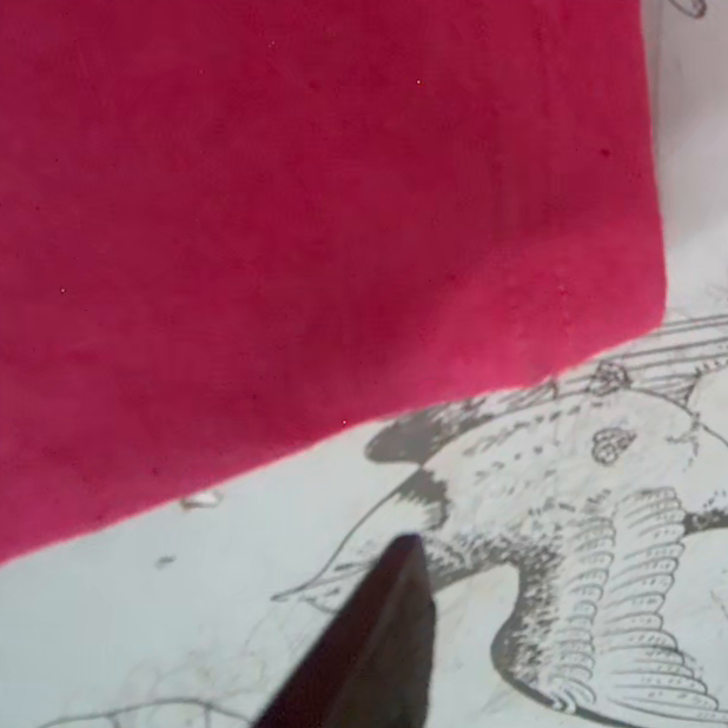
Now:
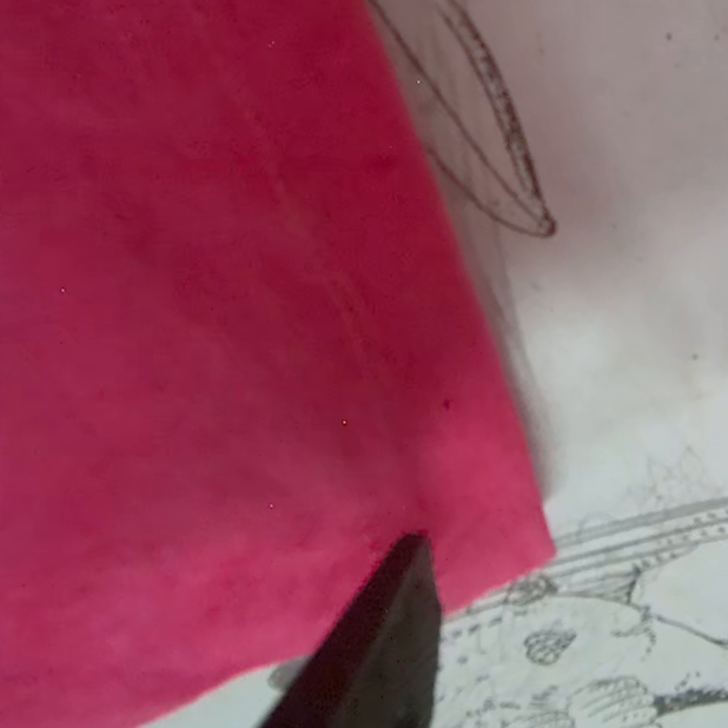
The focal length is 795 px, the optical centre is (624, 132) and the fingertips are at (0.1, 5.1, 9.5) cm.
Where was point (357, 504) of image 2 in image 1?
[510, 247]
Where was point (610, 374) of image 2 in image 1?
[718, 165]
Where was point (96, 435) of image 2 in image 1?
[301, 130]
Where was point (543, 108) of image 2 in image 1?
out of view
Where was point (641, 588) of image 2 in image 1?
[697, 393]
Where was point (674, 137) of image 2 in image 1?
out of view
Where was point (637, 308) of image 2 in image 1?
out of view
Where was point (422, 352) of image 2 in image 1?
[593, 95]
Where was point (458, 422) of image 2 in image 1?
[606, 179]
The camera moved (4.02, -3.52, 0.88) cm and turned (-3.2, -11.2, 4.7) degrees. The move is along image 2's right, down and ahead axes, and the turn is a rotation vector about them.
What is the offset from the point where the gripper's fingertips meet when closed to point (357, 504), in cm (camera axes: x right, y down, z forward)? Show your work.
Match in image 1: (510, 247)
Lens distortion: small
With the camera's turn undone = (510, 247) rotated by (3.2, 11.2, -4.7) degrees = (674, 204)
Parallax in x = 674 - 357 = 317 px
Pixels from centre = 674 - 624 = 50 px
Depth = (focal length * move right - pixels from centre * move ahead) / parallax = (795 * 4.02 - 50 * 0.88) / 317 = (3195.9 - 44) / 317 = 3151.9 / 317 = 9.9 cm
Right of the camera ~ -3.4 cm
Down from the camera ~ 4.4 cm
From the fingertips = (right, down, depth) - fingertips = (-3.4, 4.4, 9.9) - (0.1, 5.1, 9.5) = (-3.5, -0.7, 0.4) cm
Between the fingers? maybe
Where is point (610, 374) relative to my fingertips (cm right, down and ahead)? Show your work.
Match in image 1: (718, 165)
Lens distortion: small
With the camera's turn undone = (718, 165) rotated by (3.2, 11.2, -4.7) degrees = (882, 106)
Parallax in x = 882 - 610 = 272 px
Pixels from centre = 882 - 624 = 258 px
Depth = (focal length * move right - pixels from centre * move ahead) / parallax = (795 * 4.02 - 258 * 0.88) / 272 = (3195.9 - 227.04) / 272 = 2968.86 / 272 = 10.9 cm
Right of the camera ~ -0.2 cm
Down from the camera ~ 3.1 cm
From the fingertips = (right, down, depth) - fingertips = (-0.2, 3.1, 10.9) - (0.1, 5.1, 9.5) = (-0.3, -2.0, 1.4) cm
Between the fingers? no
